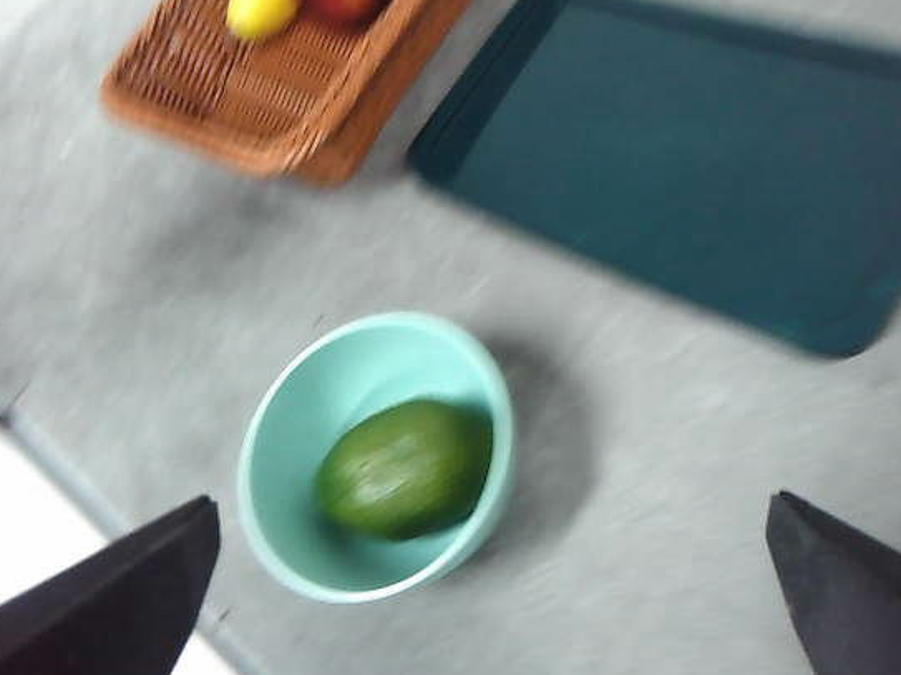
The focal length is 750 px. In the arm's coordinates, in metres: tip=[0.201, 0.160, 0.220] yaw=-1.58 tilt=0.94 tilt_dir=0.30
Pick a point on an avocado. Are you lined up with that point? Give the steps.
Avocado: pixel (400, 466)
Going straight down, the gripper lands at: (688, 654)
Error right in the picture ≈ -0.095 m
Error up in the picture ≈ 0.064 m
Picture right, in the arm's axes = (cos(yaw), sin(yaw)) = (cos(-1.58), sin(-1.58)) = (-0.009, -1.000)
Picture up, in the arm's axes = (-sin(yaw), cos(yaw)) = (1.000, -0.009)
Move = error right × picture right + error up × picture up = -0.095 × (-0.009, -1.000) + 0.064 × (1.000, -0.009) = (0.065, 0.094) m
New position = tip + move = (0.201, 0.160) + (0.065, 0.094) = (0.266, 0.254) m
Length of the move = √(0.065² + 0.094²) = 0.114 m
Lined up (within 0.02 m)? 0.114 ≥ 0.02, so no
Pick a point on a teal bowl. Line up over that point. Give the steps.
Teal bowl: pixel (289, 441)
Going straight down, the gripper lands at: (688, 654)
Error right in the picture ≈ -0.157 m
Error up in the picture ≈ 0.087 m
Picture right, in the arm's axes = (cos(yaw), sin(yaw)) = (cos(-1.58), sin(-1.58)) = (-0.009, -1.000)
Picture up, in the arm's axes = (-sin(yaw), cos(yaw)) = (1.000, -0.009)
Move = error right × picture right + error up × picture up = -0.157 × (-0.009, -1.000) + 0.087 × (1.000, -0.009) = (0.088, 0.156) m
New position = tip + move = (0.201, 0.160) + (0.088, 0.156) = (0.289, 0.316) m
Length of the move = √(0.088² + 0.156²) = 0.179 m
Lined up to begin with (within 0.02 m)? 0.179 ≥ 0.02, so no
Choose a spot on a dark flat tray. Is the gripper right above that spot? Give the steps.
Dark flat tray: pixel (712, 148)
Going straight down, the gripper lands at: (688, 654)
Error right in the picture ≈ 0.041 m
Error up in the picture ≈ 0.229 m
Picture right, in the arm's axes = (cos(yaw), sin(yaw)) = (cos(-1.58), sin(-1.58)) = (-0.009, -1.000)
Picture up, in the arm's axes = (-sin(yaw), cos(yaw)) = (1.000, -0.009)
Move = error right × picture right + error up × picture up = 0.041 × (-0.009, -1.000) + 0.229 × (1.000, -0.009) = (0.229, -0.043) m
New position = tip + move = (0.201, 0.160) + (0.229, -0.043) = (0.430, 0.117) m
Length of the move = √(0.229² + (-0.043)²) = 0.233 m
Lined up (within 0.02 m)? 0.233 ≥ 0.02, so no
